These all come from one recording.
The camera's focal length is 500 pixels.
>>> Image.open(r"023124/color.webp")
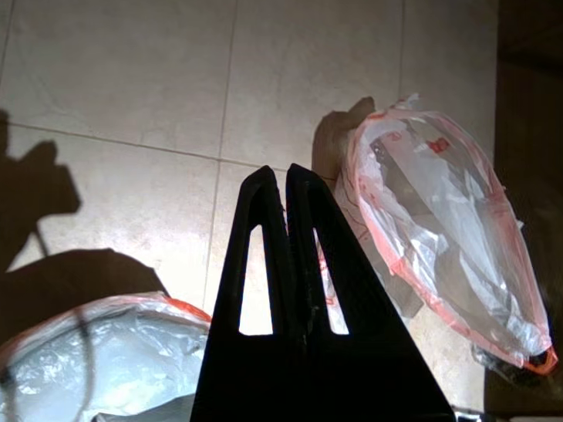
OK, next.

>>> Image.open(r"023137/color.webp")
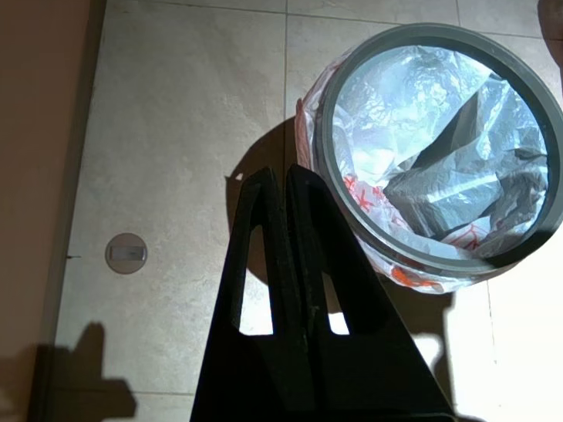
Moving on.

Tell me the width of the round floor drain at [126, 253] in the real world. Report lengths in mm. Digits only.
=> 59
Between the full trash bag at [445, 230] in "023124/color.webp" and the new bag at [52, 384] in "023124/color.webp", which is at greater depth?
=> full trash bag
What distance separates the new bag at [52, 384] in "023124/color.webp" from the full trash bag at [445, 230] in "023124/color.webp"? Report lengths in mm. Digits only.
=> 474
